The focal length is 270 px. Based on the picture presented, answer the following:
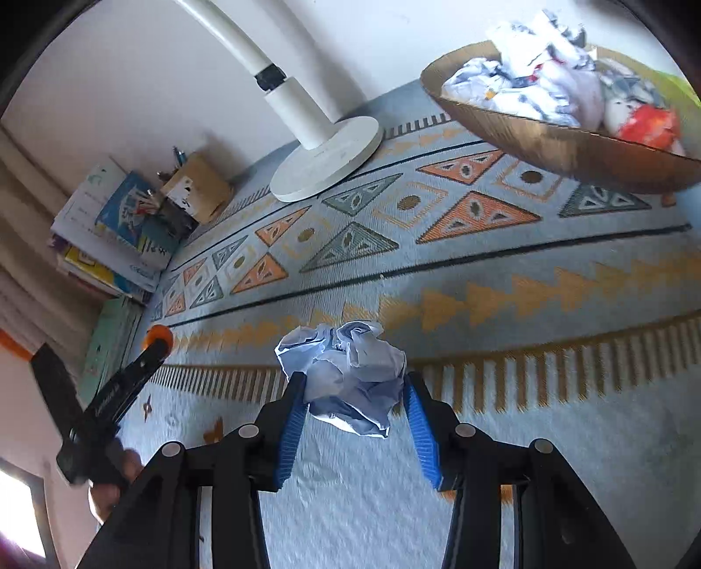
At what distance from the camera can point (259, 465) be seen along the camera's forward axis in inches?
2.57

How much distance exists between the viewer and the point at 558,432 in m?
0.088

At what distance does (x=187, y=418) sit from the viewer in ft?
0.741

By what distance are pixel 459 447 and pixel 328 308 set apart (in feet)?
0.457

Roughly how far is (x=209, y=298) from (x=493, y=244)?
30.4cm

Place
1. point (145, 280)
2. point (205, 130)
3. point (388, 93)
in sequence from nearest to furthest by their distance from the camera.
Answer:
point (388, 93) → point (205, 130) → point (145, 280)

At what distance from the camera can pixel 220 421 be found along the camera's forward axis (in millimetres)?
198

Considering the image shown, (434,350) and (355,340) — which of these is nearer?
(355,340)

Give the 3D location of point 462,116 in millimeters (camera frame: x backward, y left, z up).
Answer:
(-131, -70, 123)

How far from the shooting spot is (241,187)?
43.5 cm

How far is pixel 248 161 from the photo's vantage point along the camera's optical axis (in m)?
0.422

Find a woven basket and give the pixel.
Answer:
(565,145)

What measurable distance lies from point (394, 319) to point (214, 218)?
424mm

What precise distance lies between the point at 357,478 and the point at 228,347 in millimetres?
170

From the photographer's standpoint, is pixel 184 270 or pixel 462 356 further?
pixel 184 270

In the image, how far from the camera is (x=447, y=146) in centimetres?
21.2

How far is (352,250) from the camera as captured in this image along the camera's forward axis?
206 mm

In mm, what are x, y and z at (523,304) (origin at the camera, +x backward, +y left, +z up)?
(-125, -91, 2)
